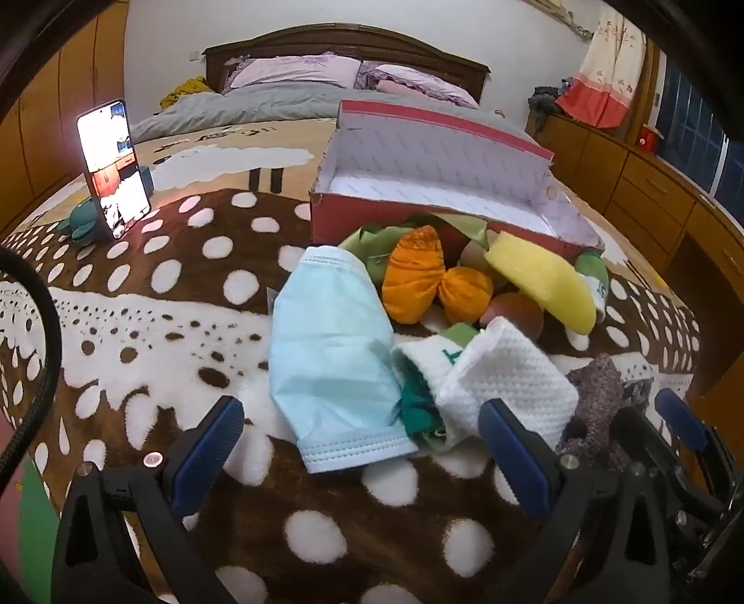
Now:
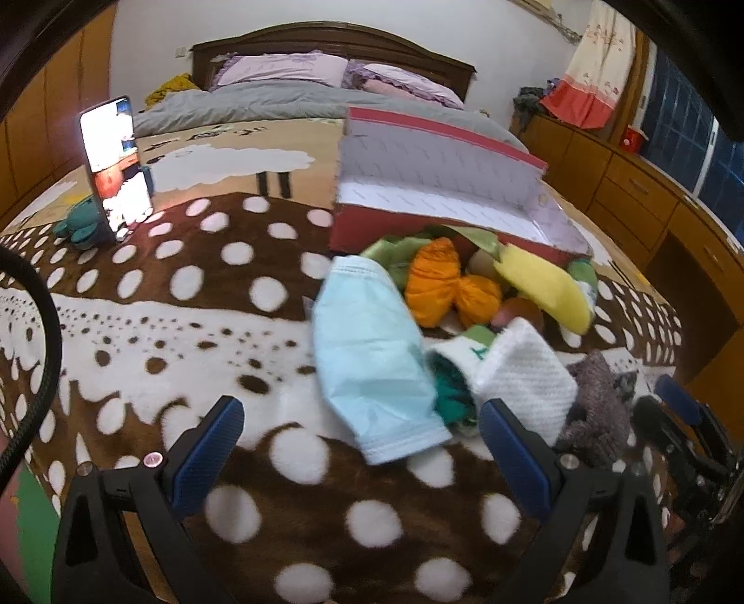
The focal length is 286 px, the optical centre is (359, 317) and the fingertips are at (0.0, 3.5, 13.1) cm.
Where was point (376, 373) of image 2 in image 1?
[330, 372]
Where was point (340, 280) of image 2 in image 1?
[307, 271]
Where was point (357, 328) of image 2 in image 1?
[318, 322]
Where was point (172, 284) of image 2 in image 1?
[153, 278]
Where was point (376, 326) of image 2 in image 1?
[339, 320]
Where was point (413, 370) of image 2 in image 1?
[373, 371]
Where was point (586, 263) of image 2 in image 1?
[596, 257]
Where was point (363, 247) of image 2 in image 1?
[342, 239]
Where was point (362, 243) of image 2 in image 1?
[342, 234]
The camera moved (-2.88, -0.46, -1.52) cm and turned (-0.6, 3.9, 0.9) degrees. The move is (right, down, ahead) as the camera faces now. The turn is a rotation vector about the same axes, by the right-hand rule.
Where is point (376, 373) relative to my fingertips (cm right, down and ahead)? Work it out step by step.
Match in image 1: (330, 372)
Lens distortion: small
Corrected for the turn = (330, 372) rotated by (0.6, -3.9, -0.9) degrees = (311, 370)
Disparity in x = 311 - 376 = -65 px
Pixels from centre = 311 - 359 = -48 px
Depth = (focal length × move right - pixels from centre × move ahead) / disparity = (286 × (-2.88) - (-48) × (-1.52)) / (-65) = (-823.68 - 72.96) / (-65) = -896.64 / (-65) = 13.8 cm
Right of the camera = (x - centre x) × depth / focal length = (376 - 359) × 13.8 / 286 = 0.8 cm
Down from the camera = (y - centre y) × depth / focal length = (373 - 317) × 13.8 / 286 = 2.7 cm
Offset = (right, down, depth) - fingertips = (0.8, 2.7, 13.8) - (0.0, 3.5, 13.1) = (0.8, -0.8, 0.7) cm
Between the fingers? maybe
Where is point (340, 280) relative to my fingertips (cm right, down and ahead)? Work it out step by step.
Match in image 1: (307, 271)
Lens distortion: small
Corrected for the turn = (307, 271) rotated by (0.6, -3.9, -0.9) degrees = (286, 268)
Disparity in x = 286 - 340 = -54 px
Pixels from centre = 286 - 359 = -73 px
Depth = (focal length × move right - pixels from centre × move ahead) / disparity = (286 × (-2.88) - (-73) × (-1.52)) / (-54) = (-823.68 - 110.96) / (-54) = -934.64 / (-54) = 17.3 cm
Right of the camera = (x - centre x) × depth / focal length = (340 - 359) × 17.3 / 286 = -1.1 cm
Down from the camera = (y - centre y) × depth / focal length = (280 - 317) × 17.3 / 286 = -2.2 cm
Offset = (right, down, depth) - fingertips = (-1.1, -2.2, 17.3) - (0.0, 3.5, 13.1) = (-1.1, -5.7, 4.2) cm
Between the fingers? no
